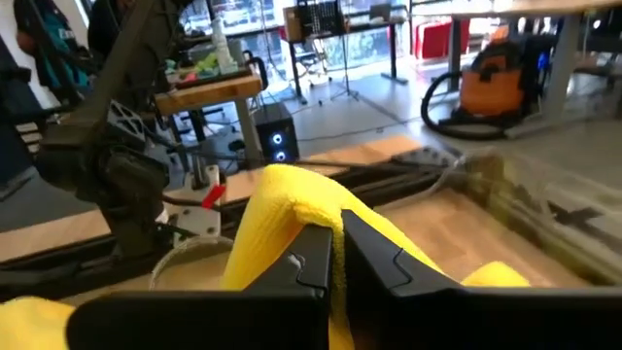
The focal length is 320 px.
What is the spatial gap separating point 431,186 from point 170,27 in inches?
14.12

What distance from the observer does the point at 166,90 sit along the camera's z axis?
4.150 feet

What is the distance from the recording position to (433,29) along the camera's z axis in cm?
398.0

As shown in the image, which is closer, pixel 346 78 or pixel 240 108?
pixel 240 108

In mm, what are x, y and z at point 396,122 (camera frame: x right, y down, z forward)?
(791, -461, 2891)

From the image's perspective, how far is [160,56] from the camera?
1.133ft

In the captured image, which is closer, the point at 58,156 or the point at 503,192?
the point at 58,156

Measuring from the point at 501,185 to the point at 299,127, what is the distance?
286.4 cm

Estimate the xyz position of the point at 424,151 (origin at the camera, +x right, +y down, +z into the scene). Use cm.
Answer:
(15.9, -3.0, 43.7)

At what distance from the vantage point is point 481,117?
8.301 ft

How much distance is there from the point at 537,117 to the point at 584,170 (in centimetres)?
79.6

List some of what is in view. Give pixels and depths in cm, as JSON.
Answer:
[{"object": "yellow towel", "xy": [291, 198], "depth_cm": 10.0}]

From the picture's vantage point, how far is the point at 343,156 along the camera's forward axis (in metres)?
0.504

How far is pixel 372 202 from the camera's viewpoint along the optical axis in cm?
37.8

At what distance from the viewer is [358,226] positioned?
90 millimetres

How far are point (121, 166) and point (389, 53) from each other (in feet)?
14.125

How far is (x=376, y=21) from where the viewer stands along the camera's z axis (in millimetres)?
3803

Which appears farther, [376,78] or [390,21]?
[376,78]
